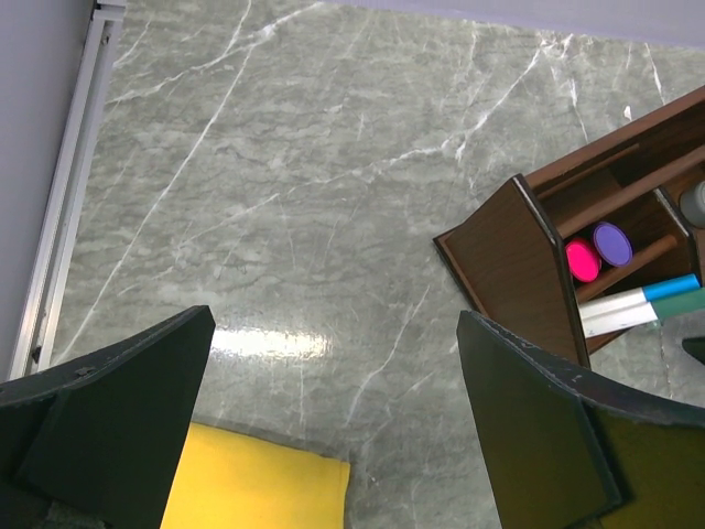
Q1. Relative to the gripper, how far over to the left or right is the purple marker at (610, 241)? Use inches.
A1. 5.9 inches right

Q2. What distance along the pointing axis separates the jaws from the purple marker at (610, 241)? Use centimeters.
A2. 8.5 centimeters

